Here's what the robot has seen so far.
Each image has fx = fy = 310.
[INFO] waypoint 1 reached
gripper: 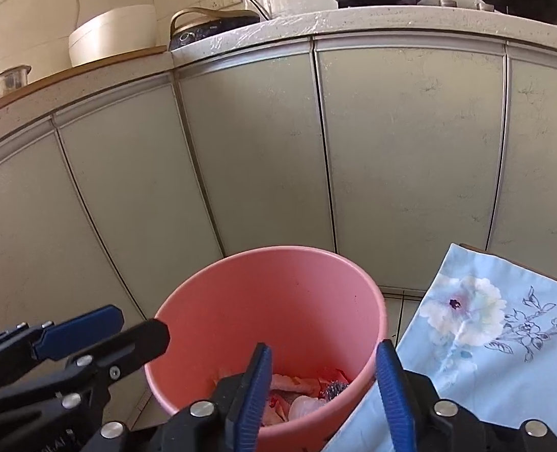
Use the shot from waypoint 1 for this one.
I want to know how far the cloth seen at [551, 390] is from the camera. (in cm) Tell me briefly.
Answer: About 14.1 centimeters.
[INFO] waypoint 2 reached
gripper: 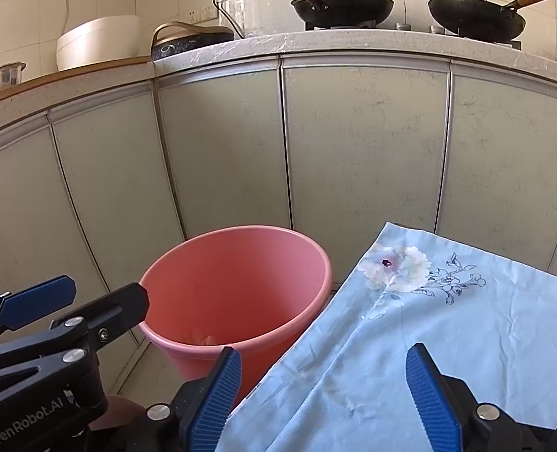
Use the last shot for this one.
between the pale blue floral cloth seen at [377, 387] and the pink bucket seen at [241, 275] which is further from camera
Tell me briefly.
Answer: Farther: the pink bucket
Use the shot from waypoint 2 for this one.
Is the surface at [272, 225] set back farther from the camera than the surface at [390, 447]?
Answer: yes
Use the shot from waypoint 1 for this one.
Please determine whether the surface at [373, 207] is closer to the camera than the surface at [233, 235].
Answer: yes
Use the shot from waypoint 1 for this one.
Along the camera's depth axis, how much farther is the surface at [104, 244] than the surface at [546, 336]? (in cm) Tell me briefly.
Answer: Around 42.7 centimeters deeper.
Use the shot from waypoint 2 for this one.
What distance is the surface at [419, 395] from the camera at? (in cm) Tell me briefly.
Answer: Maybe 8.9 centimeters.
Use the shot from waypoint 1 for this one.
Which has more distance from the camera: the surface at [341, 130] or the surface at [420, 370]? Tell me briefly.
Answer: Probably the surface at [341, 130].
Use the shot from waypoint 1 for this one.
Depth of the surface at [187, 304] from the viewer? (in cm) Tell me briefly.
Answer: I'd say 32.6 centimeters.
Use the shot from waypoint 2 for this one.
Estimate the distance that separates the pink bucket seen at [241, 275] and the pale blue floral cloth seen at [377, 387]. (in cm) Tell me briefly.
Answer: Straight line: 28.0 centimeters.
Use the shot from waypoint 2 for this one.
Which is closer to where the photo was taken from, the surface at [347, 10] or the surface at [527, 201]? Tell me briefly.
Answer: The surface at [527, 201] is the nearer one.
